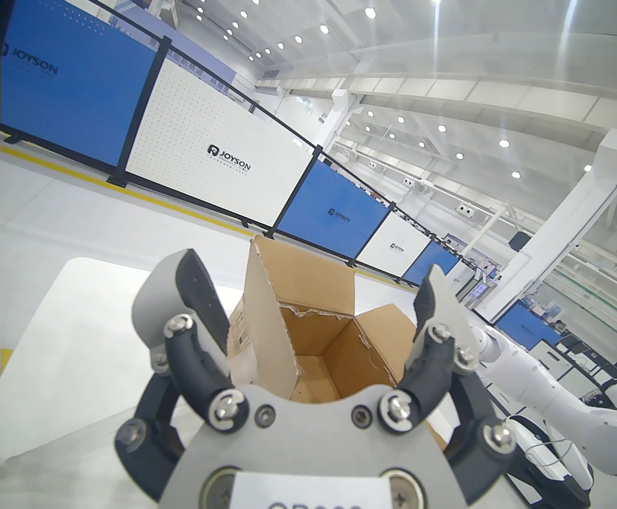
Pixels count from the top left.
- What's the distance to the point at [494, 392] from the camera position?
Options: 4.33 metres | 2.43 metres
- 2.43 metres
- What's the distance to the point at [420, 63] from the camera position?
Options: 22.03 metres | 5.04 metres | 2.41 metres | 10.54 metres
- 5.04 metres
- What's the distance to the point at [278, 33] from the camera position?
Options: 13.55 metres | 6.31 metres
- 6.31 metres
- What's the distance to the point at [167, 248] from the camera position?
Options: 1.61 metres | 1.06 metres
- 1.61 metres
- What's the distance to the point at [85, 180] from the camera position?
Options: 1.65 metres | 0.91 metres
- 1.65 metres
